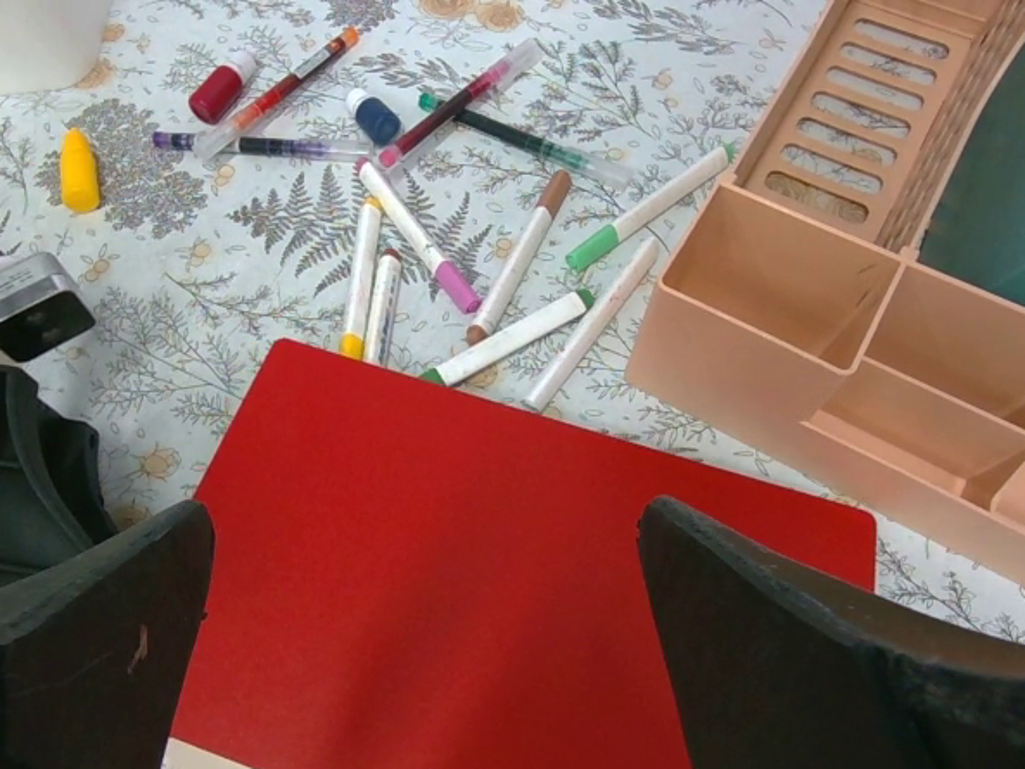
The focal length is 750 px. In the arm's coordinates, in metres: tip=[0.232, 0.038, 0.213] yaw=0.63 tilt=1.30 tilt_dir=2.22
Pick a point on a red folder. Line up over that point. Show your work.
Red folder: at (429, 666)
Going straight down, the gripper lands at: (464, 646)
Gap right in the image ~ -0.014 m
Gap up in the image ~ -0.008 m
Image right, in the arm's axes = (cos(yaw), sin(yaw)) = (cos(0.63), sin(0.63)) = (0.808, 0.589)
Image up, in the arm's axes = (-sin(yaw), cos(yaw)) = (-0.589, 0.808)
Move = gap right * image right + gap up * image up = -0.014 * (0.808, 0.589) + (-0.008) * (-0.589, 0.808) = (-0.007, -0.015) m
Goal = tip + move = (0.232, 0.038) + (-0.007, -0.015) = (0.225, 0.023) m
Distance to move = sqrt((-0.007)**2 + (-0.015)**2) = 0.017 m
Lined up before moving (within 0.02 m)? 0.017 < 0.02, so yes
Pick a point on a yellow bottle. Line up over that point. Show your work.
Yellow bottle: at (78, 159)
Going straight down, the gripper lands at: (464, 646)
Gap right in the image ~ -0.230 m
Gap up in the image ~ 0.291 m
Image right, in the arm's axes = (cos(yaw), sin(yaw)) = (cos(0.63), sin(0.63)) = (0.808, 0.589)
Image up, in the arm's axes = (-sin(yaw), cos(yaw)) = (-0.589, 0.808)
Move = gap right * image right + gap up * image up = -0.230 * (0.808, 0.589) + 0.291 * (-0.589, 0.808) = (-0.357, 0.100) m
Goal = tip + move = (0.232, 0.038) + (-0.357, 0.100) = (-0.125, 0.138) m
Distance to move = sqrt((-0.357)**2 + 0.100**2) = 0.371 m
Lined up before moving (within 0.02 m)? 0.371 >= 0.02, so no
